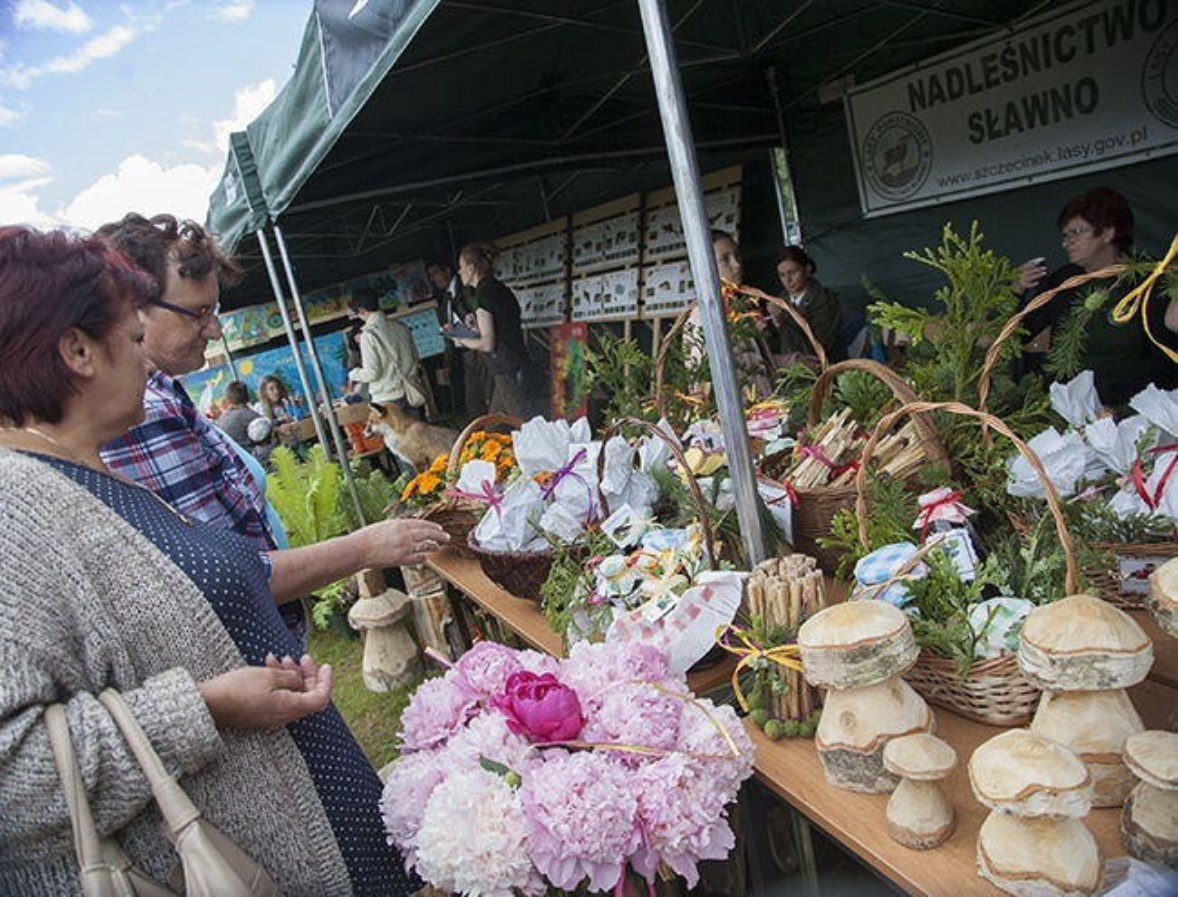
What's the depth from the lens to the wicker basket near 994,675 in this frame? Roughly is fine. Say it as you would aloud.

One hundred fourteen centimetres

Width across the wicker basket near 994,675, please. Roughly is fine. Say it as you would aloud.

Twenty-nine centimetres

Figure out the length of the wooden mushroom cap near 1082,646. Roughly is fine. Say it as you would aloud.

Fourteen centimetres

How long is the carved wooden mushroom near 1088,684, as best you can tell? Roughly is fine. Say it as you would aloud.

Twenty-three centimetres

